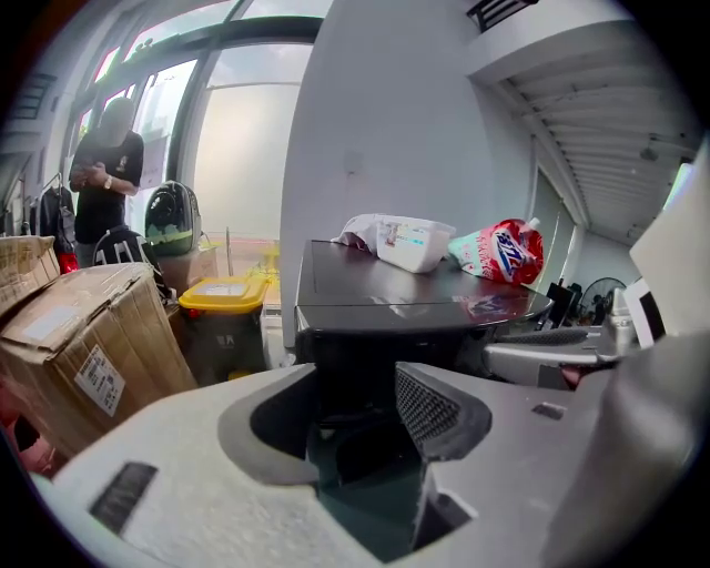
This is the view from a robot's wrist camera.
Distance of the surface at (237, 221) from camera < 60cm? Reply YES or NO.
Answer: NO
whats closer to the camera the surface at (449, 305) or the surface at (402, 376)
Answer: the surface at (402, 376)
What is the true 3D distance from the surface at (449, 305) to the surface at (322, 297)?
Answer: 14.3cm
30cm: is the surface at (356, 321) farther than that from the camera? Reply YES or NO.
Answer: NO
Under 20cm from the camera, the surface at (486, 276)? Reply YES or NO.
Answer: NO
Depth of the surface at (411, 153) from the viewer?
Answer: 86.1cm
